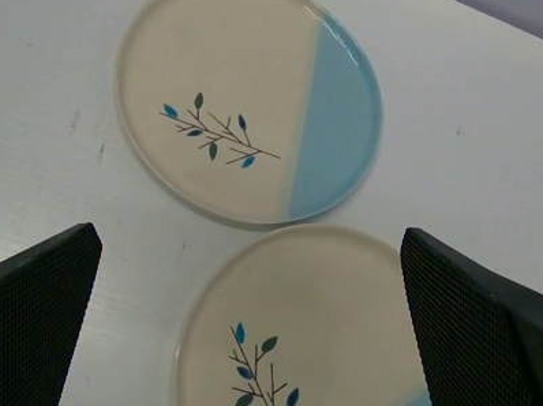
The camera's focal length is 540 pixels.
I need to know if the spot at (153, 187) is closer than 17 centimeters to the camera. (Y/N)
N

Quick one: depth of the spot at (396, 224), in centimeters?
approx. 41.3 centimeters

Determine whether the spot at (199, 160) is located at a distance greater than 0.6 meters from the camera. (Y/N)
N

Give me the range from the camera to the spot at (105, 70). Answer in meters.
approx. 0.376 meters

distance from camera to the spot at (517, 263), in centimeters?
approx. 43.8 centimeters

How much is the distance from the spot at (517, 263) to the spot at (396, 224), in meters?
approx. 0.113 meters

